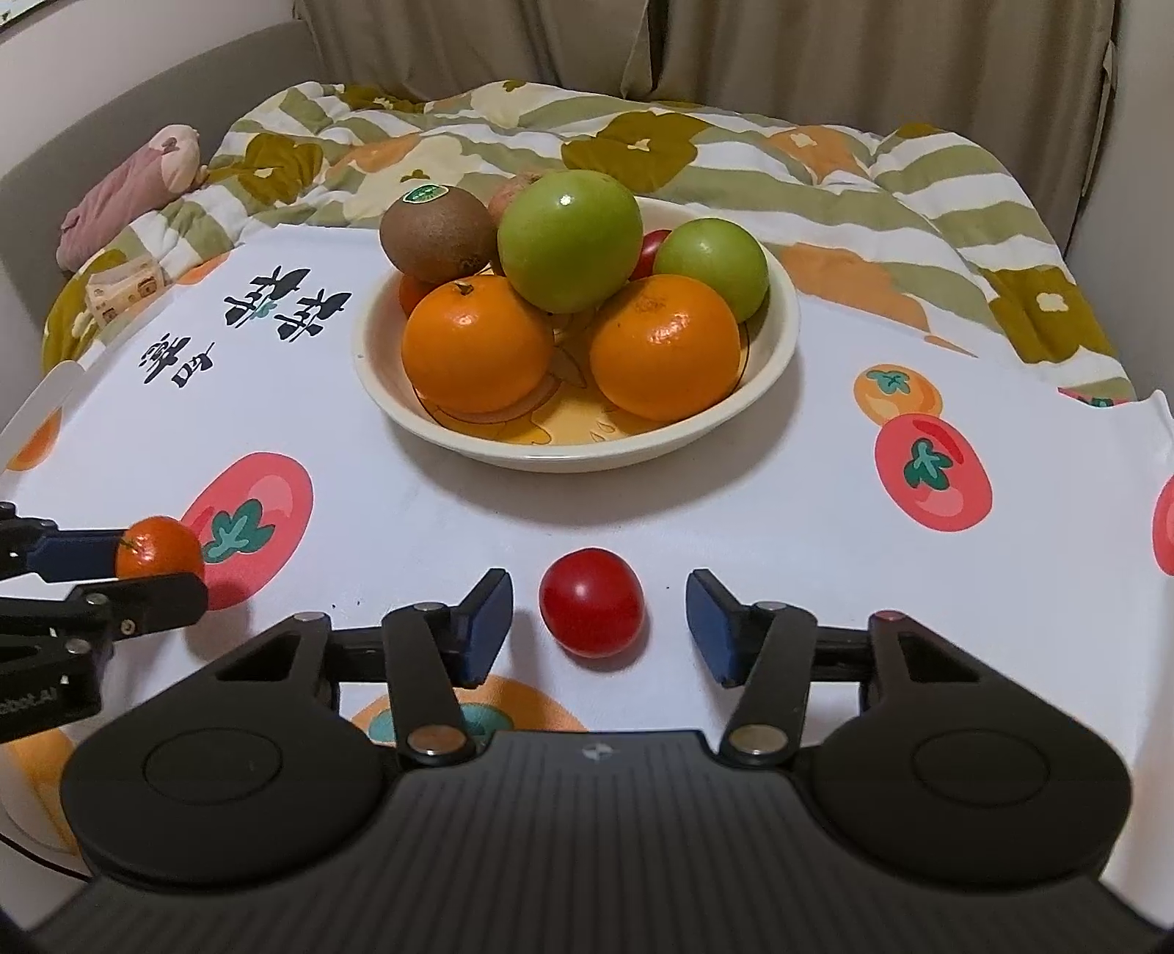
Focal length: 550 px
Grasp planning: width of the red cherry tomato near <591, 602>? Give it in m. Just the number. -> 0.031
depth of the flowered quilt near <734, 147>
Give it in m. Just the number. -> 0.719
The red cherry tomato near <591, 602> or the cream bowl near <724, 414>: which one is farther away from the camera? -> cream bowl
